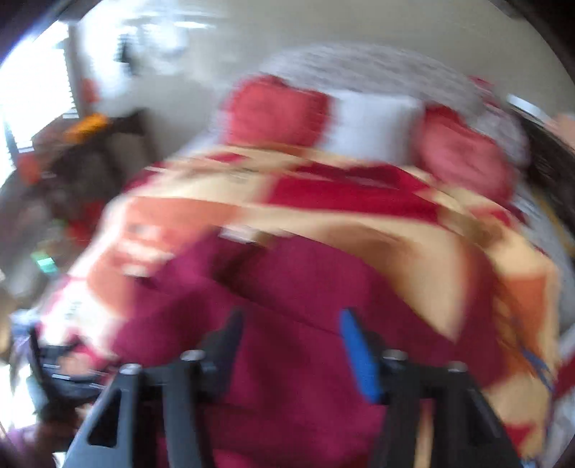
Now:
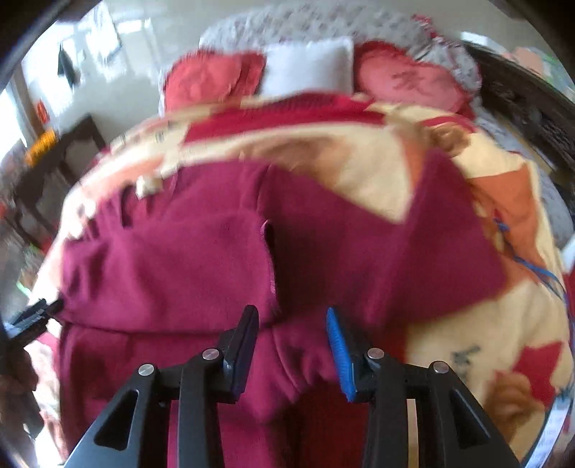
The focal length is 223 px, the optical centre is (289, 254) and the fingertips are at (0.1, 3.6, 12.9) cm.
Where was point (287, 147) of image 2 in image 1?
[363, 238]
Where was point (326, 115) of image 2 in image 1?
[399, 207]
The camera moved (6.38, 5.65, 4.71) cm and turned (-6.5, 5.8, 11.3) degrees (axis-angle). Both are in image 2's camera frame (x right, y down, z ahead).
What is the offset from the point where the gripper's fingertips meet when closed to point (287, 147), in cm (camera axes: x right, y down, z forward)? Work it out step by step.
In image 1: (363, 238)
Lens distortion: too large to triangulate
Depth by eye ≈ 21.7 cm
Right of the camera ≈ -0.2 cm
Down from the camera ≈ -11.4 cm
Offset = (right, down, depth) − fingertips = (-0.2, -11.4, 21.7) − (0.1, 3.6, 12.9) = (-0.3, -15.0, 8.8) cm
Between the fingers? no
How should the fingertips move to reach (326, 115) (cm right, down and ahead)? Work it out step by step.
In image 1: (399, 207)
Lens distortion: too large to triangulate
Depth by eye ≈ 25.8 cm
Right of the camera ≈ 5.0 cm
Down from the camera ≈ -19.1 cm
Offset = (right, down, depth) − fingertips = (5.0, -19.1, 25.8) − (0.1, 3.6, 12.9) = (4.9, -22.7, 12.9) cm
Between the fingers? no
